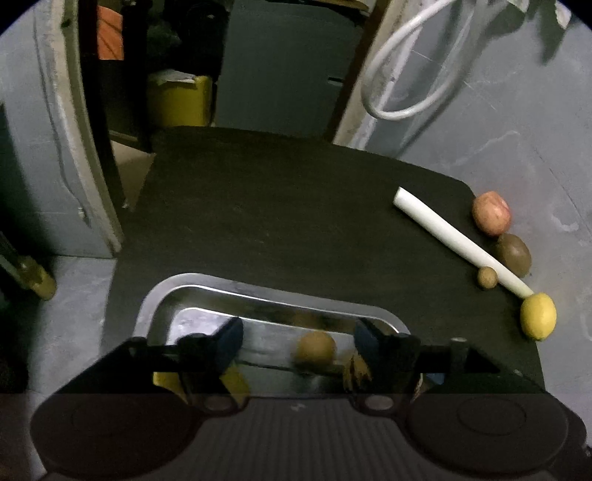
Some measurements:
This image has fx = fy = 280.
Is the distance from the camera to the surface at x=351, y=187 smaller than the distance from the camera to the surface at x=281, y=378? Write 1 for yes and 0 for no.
0
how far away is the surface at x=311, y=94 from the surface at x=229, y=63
31.5 centimeters
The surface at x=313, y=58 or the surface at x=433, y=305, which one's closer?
the surface at x=433, y=305
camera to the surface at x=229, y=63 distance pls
73.5 centimeters
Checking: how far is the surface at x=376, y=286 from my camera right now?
23.9 centimeters
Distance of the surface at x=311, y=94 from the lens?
86.8 centimeters
